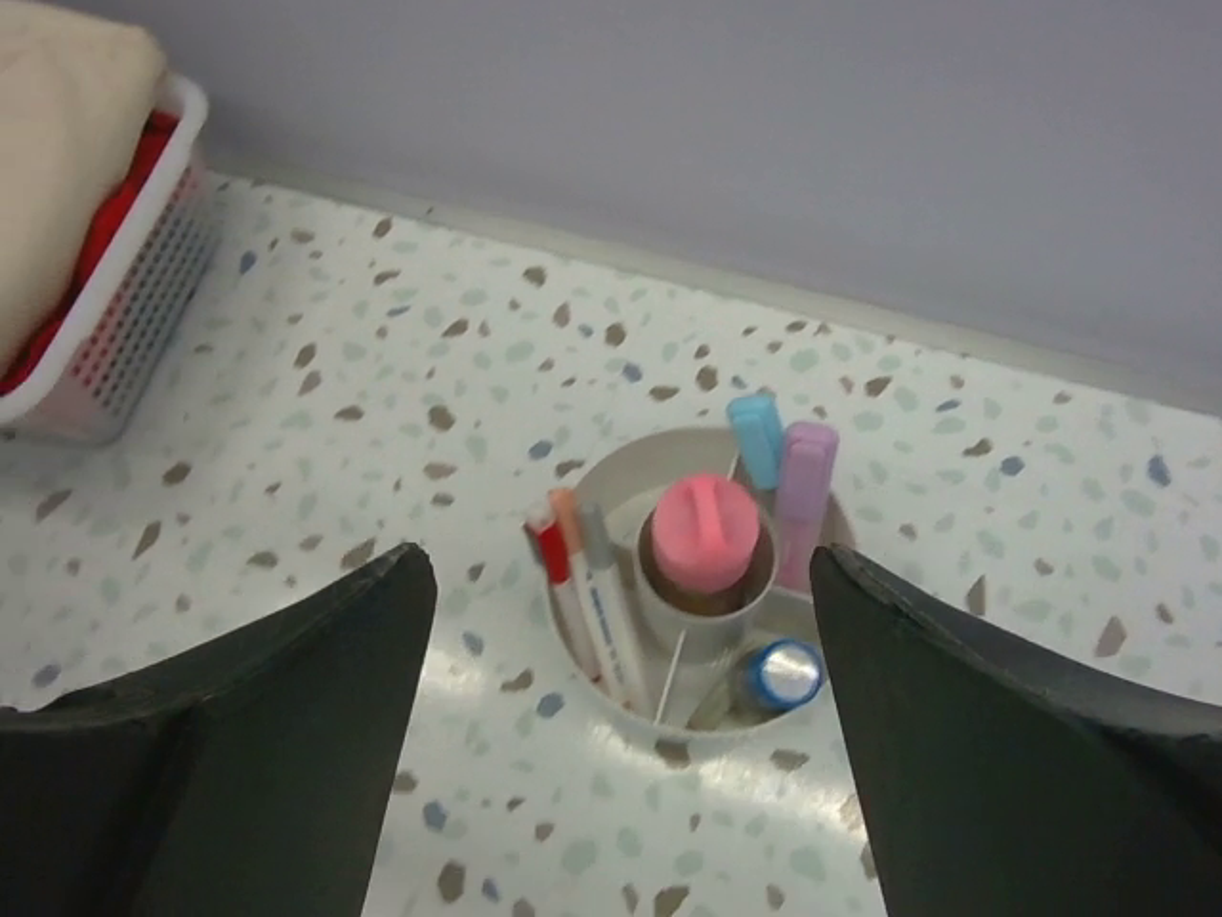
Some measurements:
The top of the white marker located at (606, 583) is 4 inches above the table.
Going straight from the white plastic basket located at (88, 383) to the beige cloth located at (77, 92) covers 7 inches.
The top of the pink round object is 6 inches above the table.
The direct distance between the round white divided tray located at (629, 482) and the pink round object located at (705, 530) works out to 4 inches.
